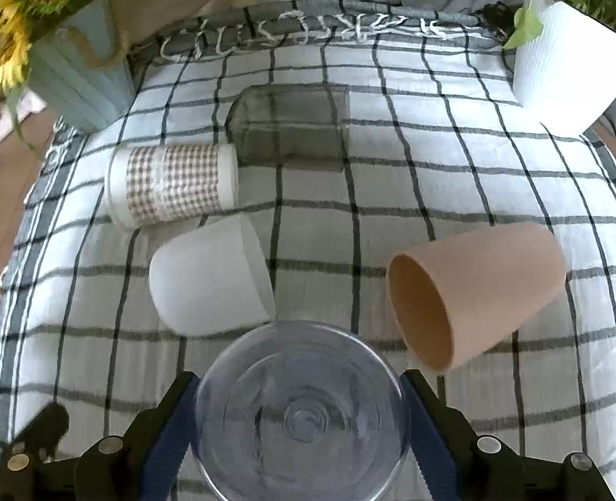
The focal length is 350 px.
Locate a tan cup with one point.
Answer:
[478,288]

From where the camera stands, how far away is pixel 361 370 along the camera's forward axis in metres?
0.10

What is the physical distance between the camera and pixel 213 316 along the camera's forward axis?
19.0cm

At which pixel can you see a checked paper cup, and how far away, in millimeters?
(173, 185), 232 millimeters

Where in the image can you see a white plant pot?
(568, 70)

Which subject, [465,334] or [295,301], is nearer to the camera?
[465,334]

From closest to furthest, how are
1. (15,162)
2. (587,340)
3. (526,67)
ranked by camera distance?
(587,340), (526,67), (15,162)

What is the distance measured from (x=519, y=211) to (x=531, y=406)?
162mm

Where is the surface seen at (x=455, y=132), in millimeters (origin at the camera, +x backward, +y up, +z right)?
(-305, 119, 145)

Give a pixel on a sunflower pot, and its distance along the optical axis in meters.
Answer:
[81,70], 0.277 meters

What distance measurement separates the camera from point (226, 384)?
10.0 cm

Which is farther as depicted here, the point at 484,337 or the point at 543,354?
the point at 543,354

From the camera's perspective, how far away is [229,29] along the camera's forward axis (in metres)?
0.39

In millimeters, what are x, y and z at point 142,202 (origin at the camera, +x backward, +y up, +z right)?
(-231, 37, -121)

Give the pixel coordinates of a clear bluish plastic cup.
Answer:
[300, 428]

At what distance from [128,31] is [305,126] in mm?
337

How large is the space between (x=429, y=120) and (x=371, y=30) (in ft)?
0.59

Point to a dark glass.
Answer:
[291,131]

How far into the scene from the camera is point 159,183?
22.9 cm

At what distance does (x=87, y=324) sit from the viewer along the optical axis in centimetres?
23.8

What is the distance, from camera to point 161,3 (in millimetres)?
347

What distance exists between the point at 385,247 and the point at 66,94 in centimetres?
37.5

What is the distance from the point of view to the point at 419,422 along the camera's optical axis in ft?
0.28
